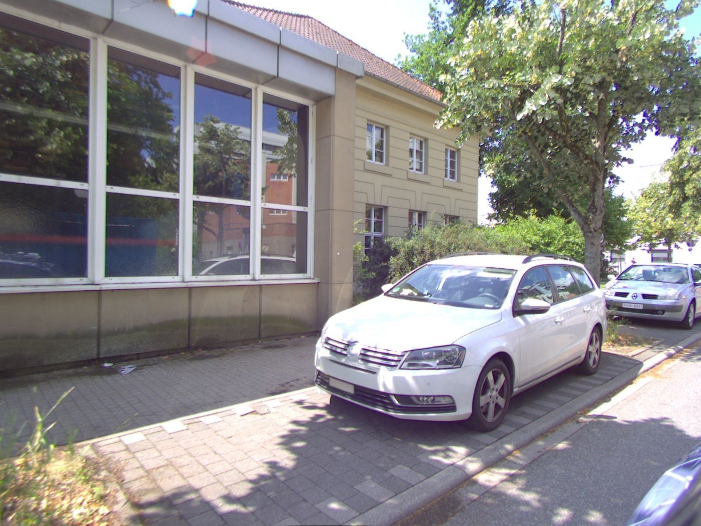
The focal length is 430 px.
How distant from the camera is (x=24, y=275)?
4909 mm

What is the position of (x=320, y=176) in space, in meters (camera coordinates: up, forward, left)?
(1.48, 7.71, 0.54)

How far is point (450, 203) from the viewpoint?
67.2ft

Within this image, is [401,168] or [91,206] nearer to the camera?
[91,206]

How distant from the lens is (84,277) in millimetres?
5331

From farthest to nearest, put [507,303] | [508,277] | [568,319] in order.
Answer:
[568,319] → [508,277] → [507,303]

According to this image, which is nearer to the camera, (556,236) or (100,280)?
(100,280)

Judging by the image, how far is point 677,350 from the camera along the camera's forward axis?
7.40 meters

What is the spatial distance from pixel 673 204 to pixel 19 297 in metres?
21.8

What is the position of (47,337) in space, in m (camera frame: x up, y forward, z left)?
(-0.84, 4.92, 3.53)

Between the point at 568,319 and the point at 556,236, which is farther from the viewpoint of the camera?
the point at 556,236

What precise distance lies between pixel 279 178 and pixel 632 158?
6823 mm

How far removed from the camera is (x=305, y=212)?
795 centimetres

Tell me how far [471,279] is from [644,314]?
20.9 feet

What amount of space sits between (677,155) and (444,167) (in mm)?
8951

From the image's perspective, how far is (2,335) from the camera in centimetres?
464

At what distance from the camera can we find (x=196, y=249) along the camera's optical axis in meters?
7.51

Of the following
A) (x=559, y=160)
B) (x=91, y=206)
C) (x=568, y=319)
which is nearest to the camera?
(x=568, y=319)

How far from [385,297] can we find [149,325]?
3.23 metres

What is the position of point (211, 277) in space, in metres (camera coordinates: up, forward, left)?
(-0.21, 6.52, 2.12)

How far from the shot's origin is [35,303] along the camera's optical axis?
484cm

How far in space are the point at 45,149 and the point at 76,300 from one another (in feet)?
59.1

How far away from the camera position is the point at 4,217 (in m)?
4.78
